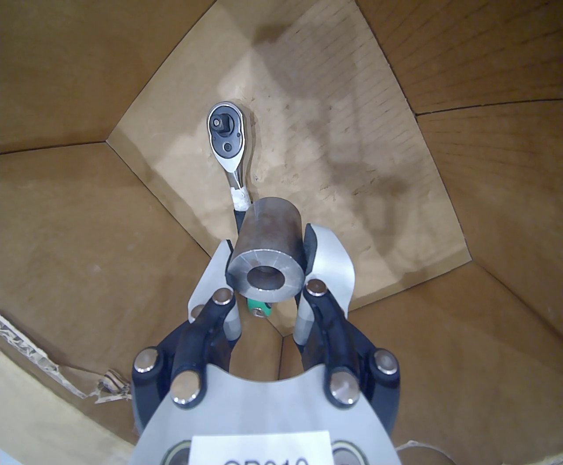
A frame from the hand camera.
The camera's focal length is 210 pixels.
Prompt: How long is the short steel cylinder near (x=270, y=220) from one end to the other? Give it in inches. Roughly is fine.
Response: About 2 inches.

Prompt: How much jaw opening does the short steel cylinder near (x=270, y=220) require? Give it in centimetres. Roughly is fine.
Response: That'd be about 4 centimetres.

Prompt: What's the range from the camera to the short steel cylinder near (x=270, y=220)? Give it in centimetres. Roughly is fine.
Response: Somewhere near 11 centimetres.

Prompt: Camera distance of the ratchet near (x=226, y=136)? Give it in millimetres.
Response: 154 millimetres or so.

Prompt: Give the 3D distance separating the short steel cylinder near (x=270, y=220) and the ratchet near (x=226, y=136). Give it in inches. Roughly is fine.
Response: Looks like 3 inches.

